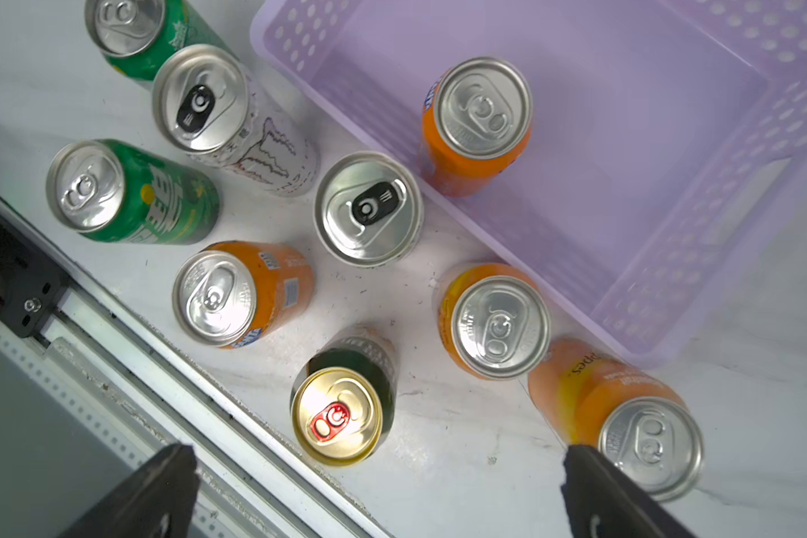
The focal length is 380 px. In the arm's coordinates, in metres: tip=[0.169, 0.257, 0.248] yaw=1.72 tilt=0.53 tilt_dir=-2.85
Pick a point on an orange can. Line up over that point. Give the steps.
Orange can: pixel (244, 286)
Going straight down, the gripper lands at: (403, 329)
Gap right in the picture: about -0.093 m
Gap up in the picture: about 0.037 m
Picture right, in the arm's axes = (cos(yaw), sin(yaw)) = (cos(1.72), sin(1.72)) = (-0.149, 0.989)
Picture up, in the arm's axes = (-sin(yaw), cos(yaw)) = (-0.989, -0.149)
Move = gap right * picture right + gap up * picture up = -0.093 * (-0.149, 0.989) + 0.037 * (-0.989, -0.149) = (-0.023, -0.097) m
Target = tip + move = (0.169, 0.257) + (-0.023, -0.097) = (0.146, 0.160) m
Length of the move = sqrt((-0.023)^2 + (-0.097)^2) = 0.100 m
Lined up to begin with (within 0.02 m)? 0.100 >= 0.02, so no
